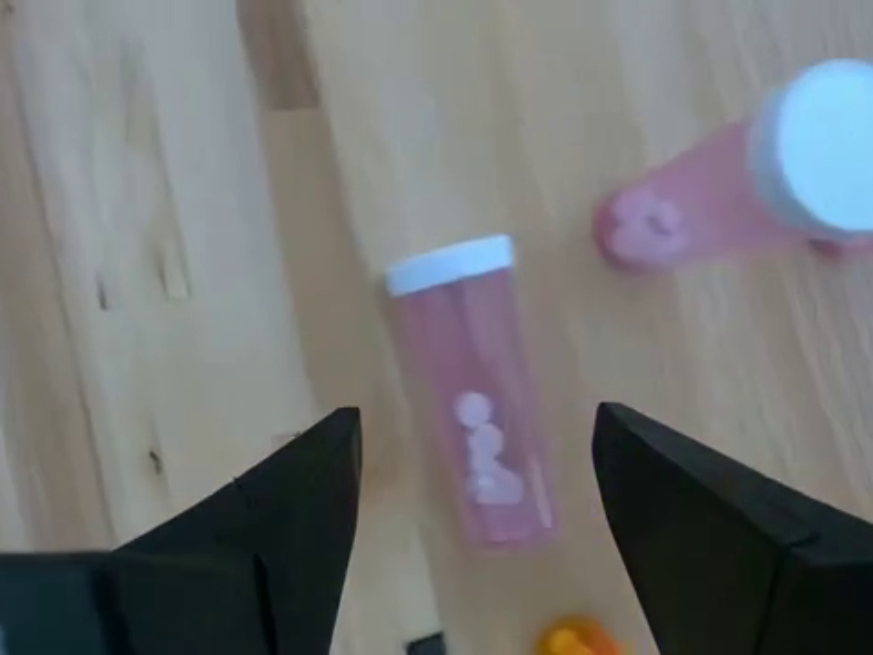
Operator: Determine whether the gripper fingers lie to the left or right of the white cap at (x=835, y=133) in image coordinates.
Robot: left
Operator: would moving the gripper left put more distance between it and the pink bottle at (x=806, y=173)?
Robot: yep
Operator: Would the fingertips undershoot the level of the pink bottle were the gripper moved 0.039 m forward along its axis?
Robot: yep
